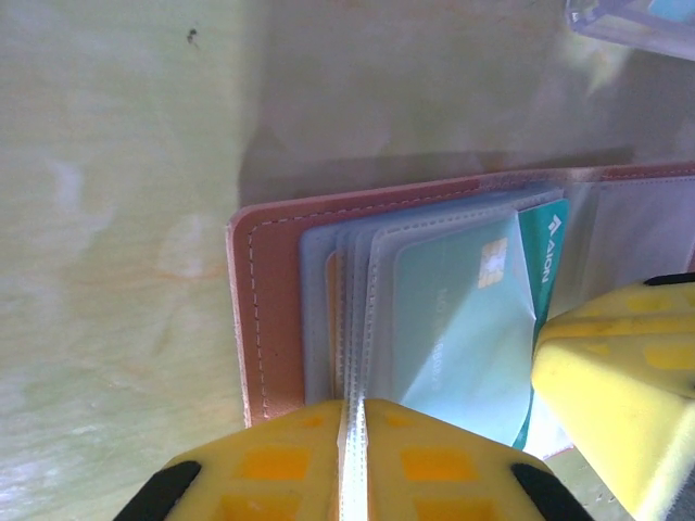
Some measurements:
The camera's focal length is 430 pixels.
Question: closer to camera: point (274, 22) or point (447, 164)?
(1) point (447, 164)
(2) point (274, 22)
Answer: 2

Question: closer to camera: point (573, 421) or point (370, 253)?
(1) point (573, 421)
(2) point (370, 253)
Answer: 2

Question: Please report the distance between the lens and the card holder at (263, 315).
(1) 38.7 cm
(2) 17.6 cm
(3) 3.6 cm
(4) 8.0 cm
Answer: 4

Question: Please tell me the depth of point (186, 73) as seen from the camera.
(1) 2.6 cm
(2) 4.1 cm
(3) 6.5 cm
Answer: 3

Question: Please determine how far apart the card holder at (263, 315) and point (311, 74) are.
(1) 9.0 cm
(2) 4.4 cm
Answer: 2

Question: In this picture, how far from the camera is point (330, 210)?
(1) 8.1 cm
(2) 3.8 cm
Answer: 1

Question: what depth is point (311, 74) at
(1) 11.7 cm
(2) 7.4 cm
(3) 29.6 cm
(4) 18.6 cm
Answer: 2

